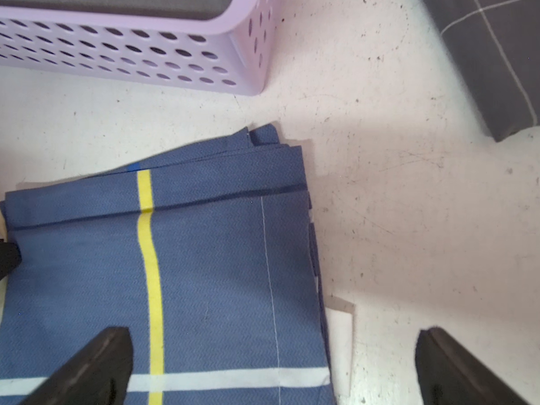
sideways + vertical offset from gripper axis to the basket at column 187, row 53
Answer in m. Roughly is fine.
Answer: Left 0.05 m, up 0.07 m
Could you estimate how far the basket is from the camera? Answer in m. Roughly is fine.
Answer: 0.16 m
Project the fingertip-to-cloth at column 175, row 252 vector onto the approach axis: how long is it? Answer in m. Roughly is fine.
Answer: 0.09 m
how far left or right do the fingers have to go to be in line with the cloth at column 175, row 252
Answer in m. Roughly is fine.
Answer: Left 0.07 m
